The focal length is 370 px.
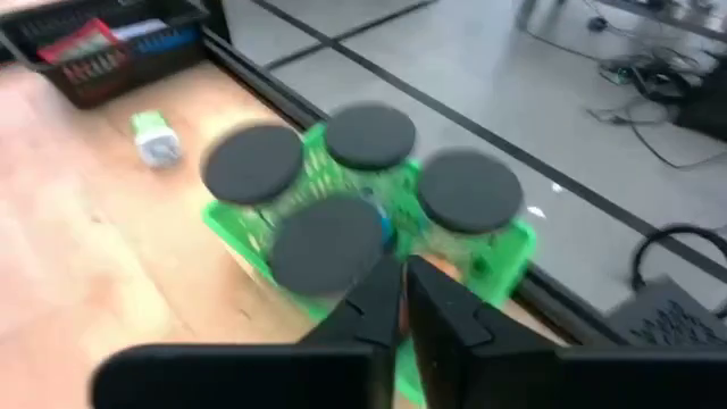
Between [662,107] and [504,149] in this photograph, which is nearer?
[504,149]

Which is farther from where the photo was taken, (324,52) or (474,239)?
(324,52)

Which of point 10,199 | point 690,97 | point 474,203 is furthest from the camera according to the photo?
point 690,97

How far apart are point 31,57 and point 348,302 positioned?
437 millimetres

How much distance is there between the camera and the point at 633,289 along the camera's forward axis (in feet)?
3.76

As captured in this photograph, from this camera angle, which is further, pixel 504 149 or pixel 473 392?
pixel 504 149

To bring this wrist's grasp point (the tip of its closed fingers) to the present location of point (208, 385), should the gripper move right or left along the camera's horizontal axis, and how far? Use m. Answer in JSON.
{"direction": "left", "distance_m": 0.026}

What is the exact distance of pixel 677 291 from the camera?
0.53 metres

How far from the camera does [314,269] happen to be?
0.466 ft

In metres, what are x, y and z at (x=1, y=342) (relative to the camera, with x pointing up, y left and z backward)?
(-0.077, 0.207, -0.208)

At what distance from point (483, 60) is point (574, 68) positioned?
1.591 feet

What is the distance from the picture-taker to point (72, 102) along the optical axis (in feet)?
1.06

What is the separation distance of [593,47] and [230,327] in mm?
2566

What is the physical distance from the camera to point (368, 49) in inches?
79.89

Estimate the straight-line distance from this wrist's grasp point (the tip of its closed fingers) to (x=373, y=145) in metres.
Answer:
0.08

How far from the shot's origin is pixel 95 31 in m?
0.36

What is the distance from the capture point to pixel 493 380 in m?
0.05

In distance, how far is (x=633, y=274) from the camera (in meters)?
1.16

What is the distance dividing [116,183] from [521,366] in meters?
0.33

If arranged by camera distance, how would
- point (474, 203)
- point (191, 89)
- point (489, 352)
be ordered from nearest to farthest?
point (489, 352) < point (474, 203) < point (191, 89)

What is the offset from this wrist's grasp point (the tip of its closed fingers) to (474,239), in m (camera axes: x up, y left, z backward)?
(0.005, -0.035, -0.046)

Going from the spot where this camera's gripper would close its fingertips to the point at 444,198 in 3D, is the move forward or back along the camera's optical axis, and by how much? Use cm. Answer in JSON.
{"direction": "forward", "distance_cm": 4.5}

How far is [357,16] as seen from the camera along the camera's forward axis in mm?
2283

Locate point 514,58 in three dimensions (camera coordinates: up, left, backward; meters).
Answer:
(0.822, -0.821, -2.020)

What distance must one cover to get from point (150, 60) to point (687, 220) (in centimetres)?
170.0

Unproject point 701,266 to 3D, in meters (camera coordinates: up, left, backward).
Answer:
(-0.192, -1.090, -1.181)

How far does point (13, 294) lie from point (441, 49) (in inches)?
85.16
